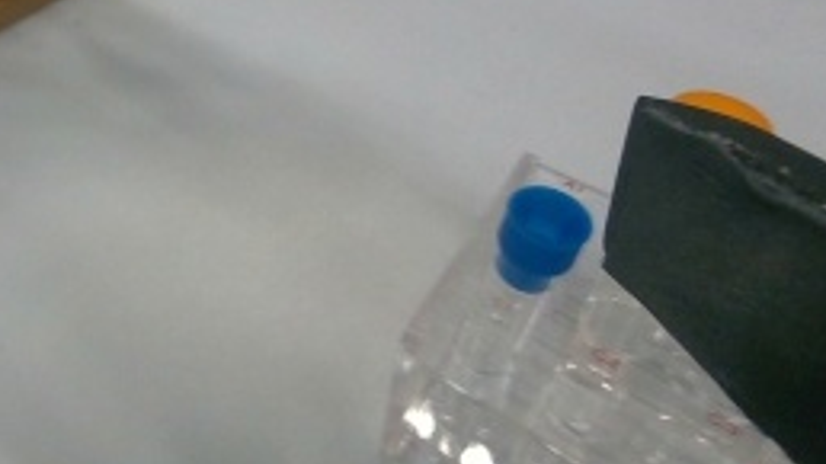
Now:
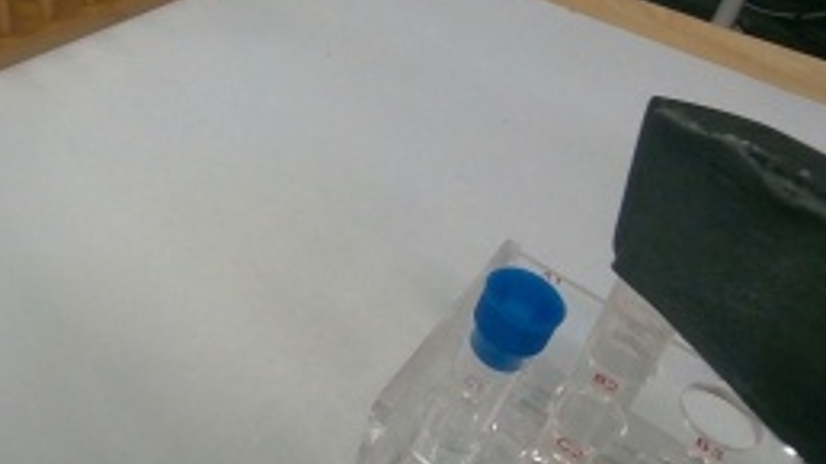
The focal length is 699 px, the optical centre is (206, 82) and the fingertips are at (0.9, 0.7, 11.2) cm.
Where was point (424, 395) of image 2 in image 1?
[452, 320]
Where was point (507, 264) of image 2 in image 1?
[527, 180]
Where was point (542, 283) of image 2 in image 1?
[565, 198]
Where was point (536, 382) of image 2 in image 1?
[566, 292]
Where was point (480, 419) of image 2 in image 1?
[512, 339]
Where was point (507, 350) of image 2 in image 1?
[534, 271]
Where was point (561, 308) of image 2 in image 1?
[587, 222]
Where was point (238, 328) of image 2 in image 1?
[259, 268]
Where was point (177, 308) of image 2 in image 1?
[196, 255]
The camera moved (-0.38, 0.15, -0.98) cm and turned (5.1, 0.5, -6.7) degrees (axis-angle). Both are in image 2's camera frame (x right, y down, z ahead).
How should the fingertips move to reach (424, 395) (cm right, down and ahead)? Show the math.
Match in image 1: (452, 320)
Lens distortion: small
With the camera's turn undone = (452, 320) rotated by (-5.1, -0.5, 6.7) degrees = (420, 419)
Parallax in y = 419 - 395 = 24 px
Pixels from centre = 419 - 82 = 337 px
Depth = (focal length · move down - pixels from centre · move ahead) / parallax = (699 · 0.15 - 337 · (-0.98)) / 24 = (104.85 - (-330.26)) / 24 = 435.11 / 24 = 18.1 cm
Right of the camera = (x - centre x) · depth / focal length = (424 - 206) · 18.1 / 699 = 5.6 cm
Down from the camera = (y - centre y) · depth / focal length = (395 - 82) · 18.1 / 699 = 8.1 cm
From the fingertips = (right, down, depth) - fingertips = (5.6, 8.1, 18.1) - (0.9, 0.7, 11.2) = (4.7, 7.4, 6.9) cm
Between the fingers? no
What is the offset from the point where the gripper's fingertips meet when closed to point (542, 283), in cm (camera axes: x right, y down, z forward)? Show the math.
Match in image 1: (565, 198)
Lens distortion: small
With the camera's turn undone = (565, 198) rotated by (-5.1, -0.5, 6.7) degrees = (545, 304)
Parallax in y = 304 - 283 = 21 px
Pixels from centre = 304 - 82 = 222 px
Depth = (focal length · move down - pixels from centre · move ahead) / parallax = (699 · 0.15 - 222 · (-0.98)) / 21 = (104.85 - (-217.56)) / 21 = 322.41 / 21 = 15.4 cm
Right of the camera = (x - centre x) · depth / focal length = (542 - 206) · 15.4 / 699 = 7.4 cm
Down from the camera = (y - centre y) · depth / focal length = (283 - 82) · 15.4 / 699 = 4.4 cm
From the fingertips = (right, down, depth) - fingertips = (7.4, 4.4, 15.4) - (0.9, 0.7, 11.2) = (6.5, 3.7, 4.2) cm
Between the fingers? no
